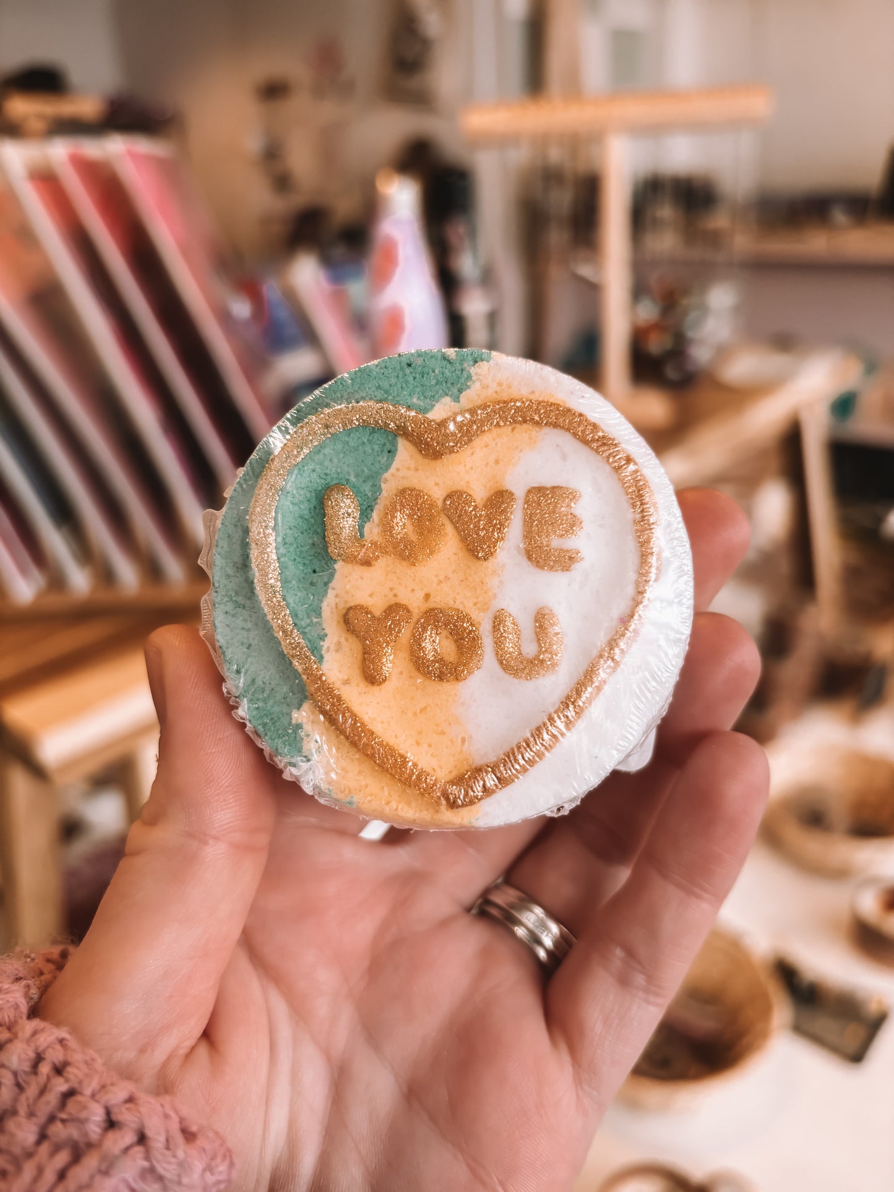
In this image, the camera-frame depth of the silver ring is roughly 18.4 centimetres.
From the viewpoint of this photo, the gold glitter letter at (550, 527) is 16.4 centimetres away.
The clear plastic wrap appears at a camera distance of 16.5 centimetres.
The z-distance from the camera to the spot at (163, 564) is 21.7 centimetres.
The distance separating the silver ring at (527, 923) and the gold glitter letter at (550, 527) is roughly 6.6 centimetres.
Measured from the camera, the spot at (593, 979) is 17.0 centimetres away.
